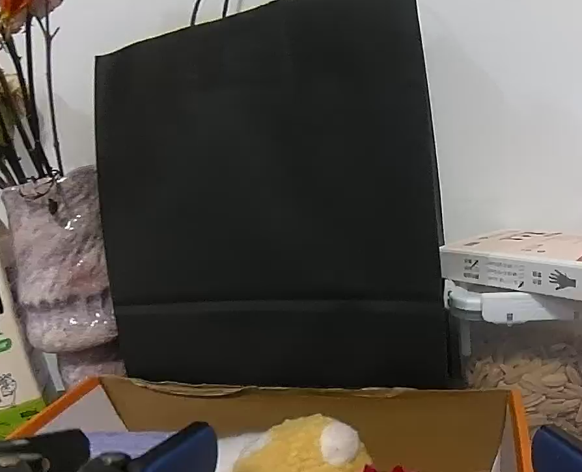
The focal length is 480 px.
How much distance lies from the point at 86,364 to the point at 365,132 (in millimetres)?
309

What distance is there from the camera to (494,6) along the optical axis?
34.3cm

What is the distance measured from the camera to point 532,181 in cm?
35.9

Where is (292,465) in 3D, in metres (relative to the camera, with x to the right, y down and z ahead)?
(-0.002, 0.090, 0.177)

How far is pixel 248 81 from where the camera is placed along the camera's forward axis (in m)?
0.304

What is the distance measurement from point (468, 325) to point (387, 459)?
10.8 centimetres

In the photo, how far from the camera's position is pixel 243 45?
0.994 feet

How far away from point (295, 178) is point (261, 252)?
5.5 cm

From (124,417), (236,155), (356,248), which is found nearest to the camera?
(356,248)

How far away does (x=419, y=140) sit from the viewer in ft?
0.854

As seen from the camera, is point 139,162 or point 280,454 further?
point 139,162

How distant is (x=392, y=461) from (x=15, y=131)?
0.404 metres

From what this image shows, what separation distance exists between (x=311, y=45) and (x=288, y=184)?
0.289ft

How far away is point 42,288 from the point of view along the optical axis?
37.0cm

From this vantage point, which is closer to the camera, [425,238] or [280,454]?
[280,454]

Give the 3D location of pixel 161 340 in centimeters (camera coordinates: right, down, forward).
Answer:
(-10.1, 7.7, 35.9)

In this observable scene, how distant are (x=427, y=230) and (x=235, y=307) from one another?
0.466 feet

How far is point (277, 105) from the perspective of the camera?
0.978 feet

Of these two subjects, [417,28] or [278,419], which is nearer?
[417,28]

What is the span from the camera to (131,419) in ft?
1.228

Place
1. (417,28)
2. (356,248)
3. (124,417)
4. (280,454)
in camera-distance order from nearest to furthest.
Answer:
(280,454)
(417,28)
(356,248)
(124,417)

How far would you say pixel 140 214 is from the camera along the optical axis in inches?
13.79

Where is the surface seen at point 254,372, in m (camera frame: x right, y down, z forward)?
(-0.027, 0.095, 0.333)
